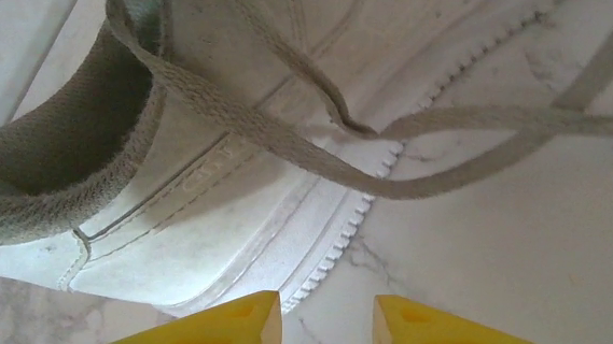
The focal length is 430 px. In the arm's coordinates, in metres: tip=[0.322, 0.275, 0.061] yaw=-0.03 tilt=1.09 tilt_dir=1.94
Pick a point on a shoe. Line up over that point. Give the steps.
Shoe: at (154, 185)
Where the gripper would land: (422, 336)
Gap right in the image: about -0.024 m
Gap up in the image: about 0.025 m
Image right, in the arm's axes = (cos(yaw), sin(yaw)) = (cos(-0.03), sin(-0.03)) = (1.000, -0.030)
Image up, in the arm's axes = (-sin(yaw), cos(yaw)) = (0.030, 1.000)
Move = gap right * image right + gap up * image up = -0.024 * (1.000, -0.030) + 0.025 * (0.030, 1.000) = (-0.023, 0.026) m
Target = tip + move = (0.322, 0.275) + (-0.023, 0.026) = (0.299, 0.301) m
Distance to move = sqrt((-0.023)^2 + 0.026^2) = 0.035 m
Lined up before moving (within 0.02 m)? 0.035 >= 0.02, so no
